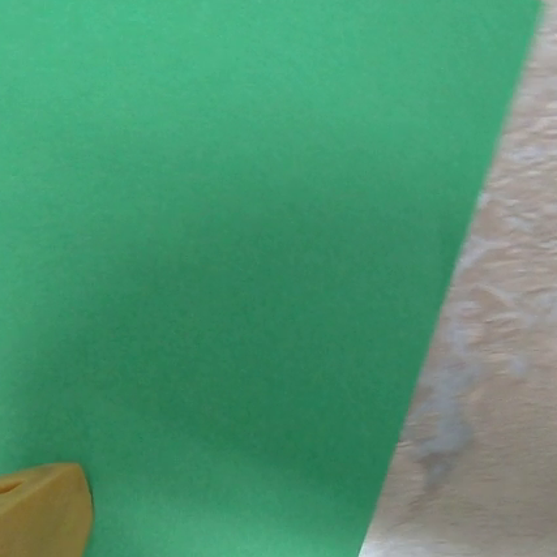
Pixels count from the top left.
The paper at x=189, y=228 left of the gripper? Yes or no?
Yes
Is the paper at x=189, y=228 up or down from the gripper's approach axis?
Up
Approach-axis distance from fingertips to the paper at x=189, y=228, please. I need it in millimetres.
17 millimetres
